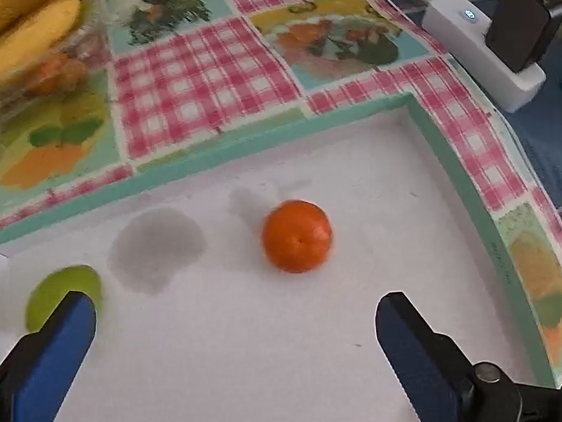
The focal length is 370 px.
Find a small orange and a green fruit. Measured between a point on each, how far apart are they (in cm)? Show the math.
Small orange: at (296, 235), depth ~ 16.8 cm
Green fruit: at (52, 289), depth ~ 16.9 cm
Difference across the image ~ 12.5 cm
Depth difference = 16.9 - 16.8 = 0.1 cm
Distance = sqrt(difference across the image**2 + depth difference**2) = sqrt(12.5**2 + 0.1**2) = 12.5 cm
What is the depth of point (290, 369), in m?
0.167
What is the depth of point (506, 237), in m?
0.181
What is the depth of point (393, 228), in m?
0.191
